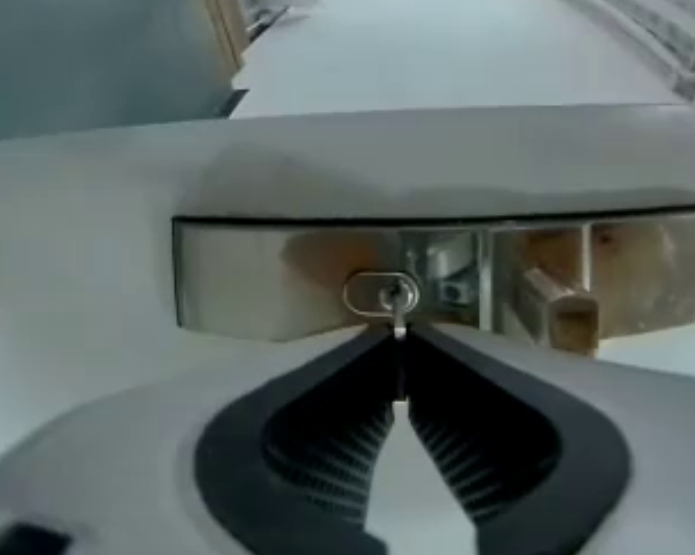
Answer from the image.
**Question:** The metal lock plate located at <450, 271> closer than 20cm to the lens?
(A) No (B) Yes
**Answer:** (B)

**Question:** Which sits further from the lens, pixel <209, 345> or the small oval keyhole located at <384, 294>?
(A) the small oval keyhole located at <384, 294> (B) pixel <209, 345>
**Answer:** (B)

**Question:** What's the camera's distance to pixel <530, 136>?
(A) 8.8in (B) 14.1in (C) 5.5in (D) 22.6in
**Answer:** (C)

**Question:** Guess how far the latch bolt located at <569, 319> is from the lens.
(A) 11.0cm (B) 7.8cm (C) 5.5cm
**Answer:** (A)

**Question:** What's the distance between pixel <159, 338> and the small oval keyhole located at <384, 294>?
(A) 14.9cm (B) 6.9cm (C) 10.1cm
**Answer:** (A)

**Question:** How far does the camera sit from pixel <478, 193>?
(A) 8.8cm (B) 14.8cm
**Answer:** (B)

